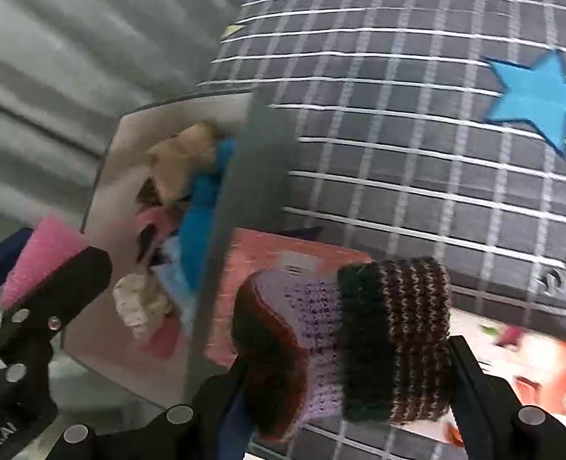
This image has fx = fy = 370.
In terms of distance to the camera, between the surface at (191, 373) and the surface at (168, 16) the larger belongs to the surface at (168, 16).
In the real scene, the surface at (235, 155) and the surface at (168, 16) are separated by 34.2 inches, point to point.
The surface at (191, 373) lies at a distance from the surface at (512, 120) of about 13.8 inches.
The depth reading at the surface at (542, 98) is 10.7 inches.
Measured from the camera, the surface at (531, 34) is 11.4 inches away.
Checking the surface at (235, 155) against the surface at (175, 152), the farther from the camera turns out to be the surface at (175, 152).
